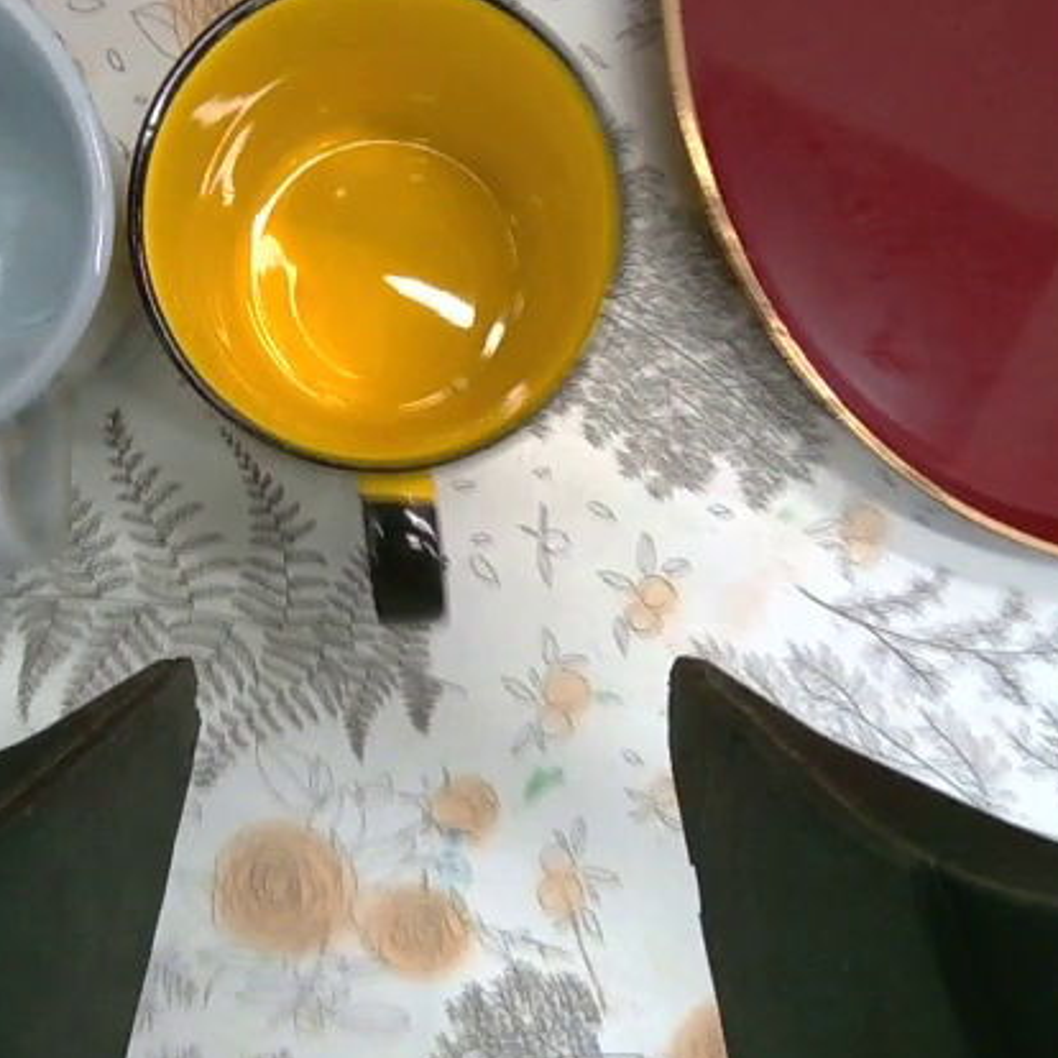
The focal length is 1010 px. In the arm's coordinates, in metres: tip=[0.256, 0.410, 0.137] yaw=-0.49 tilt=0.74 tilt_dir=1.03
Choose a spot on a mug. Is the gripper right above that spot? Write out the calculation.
Mug: pixel (374, 195)
Where the gripper would land: (423, 615)
Offset right in the picture ~ -0.011 m
Offset up in the picture ~ 0.094 m
Picture right, in the arm's axes = (cos(yaw), sin(yaw)) = (cos(-0.49), sin(-0.49)) = (0.882, -0.471)
Picture up, in the arm's axes = (-sin(yaw), cos(yaw)) = (0.471, 0.882)
Move = offset right * picture right + offset up * picture up = -0.011 * (0.882, -0.471) + 0.094 * (0.471, 0.882) = (0.035, 0.088) m
Target = tip + move = (0.256, 0.410) + (0.035, 0.088) = (0.291, 0.498) m
Length of the move = sqrt(0.035**2 + 0.088**2) = 0.095 m
Lined up (within 0.02 m)? 0.095 >= 0.02, so no
